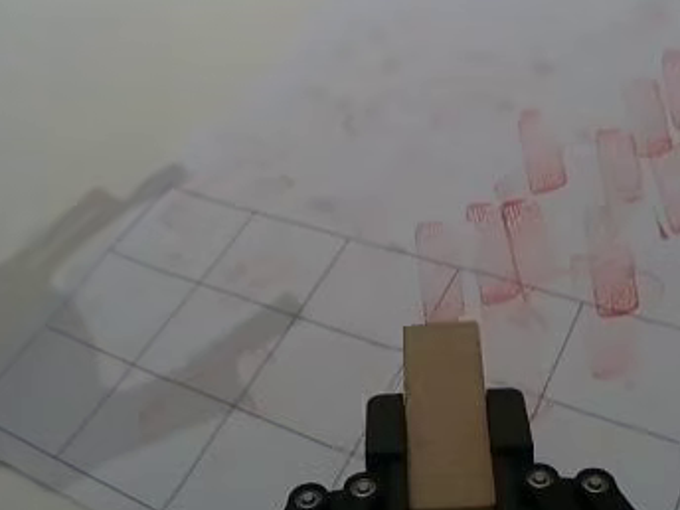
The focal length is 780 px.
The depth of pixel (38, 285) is 28.3 cm.
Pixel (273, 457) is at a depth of 21.7 cm.
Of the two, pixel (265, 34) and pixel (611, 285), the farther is pixel (265, 34).
